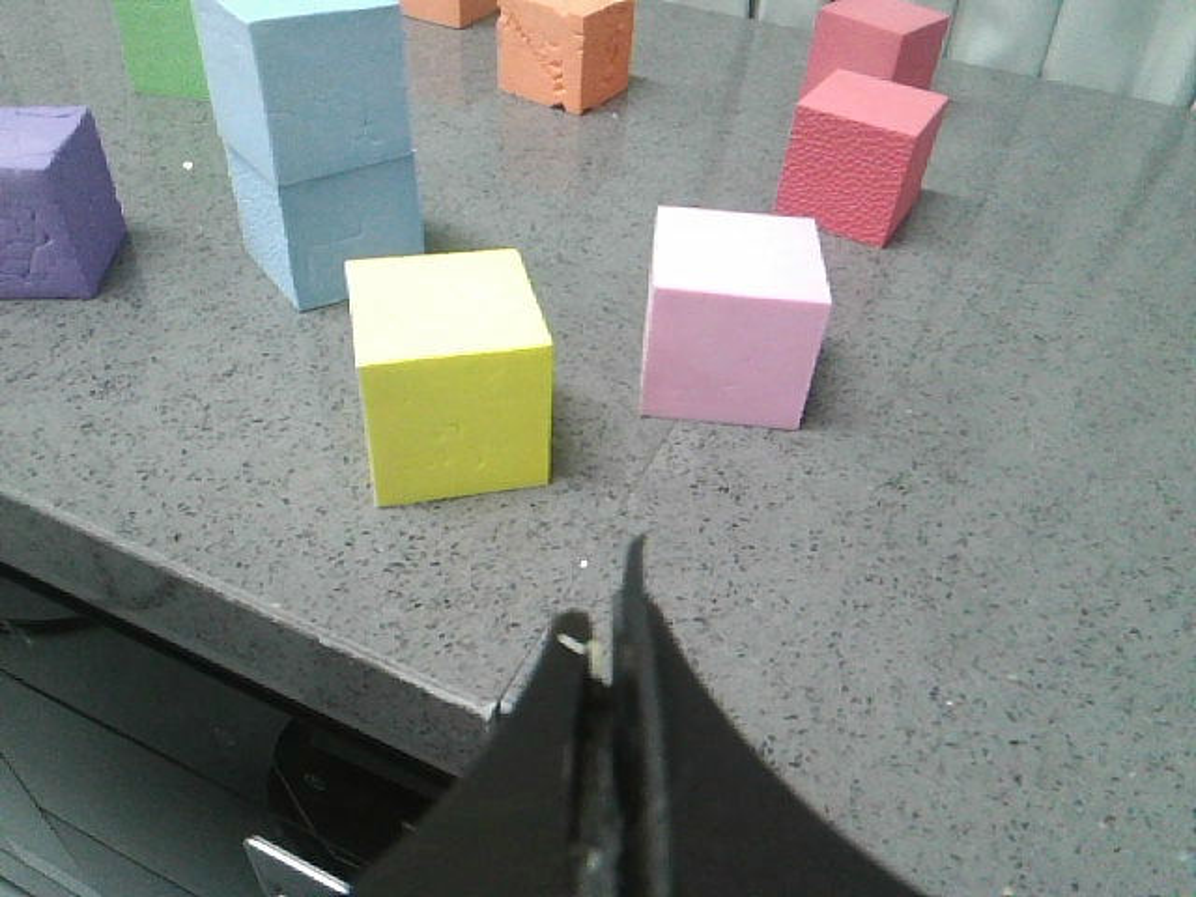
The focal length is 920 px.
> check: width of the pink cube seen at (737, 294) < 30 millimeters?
no
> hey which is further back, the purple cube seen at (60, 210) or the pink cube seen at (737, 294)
I'd go with the purple cube.
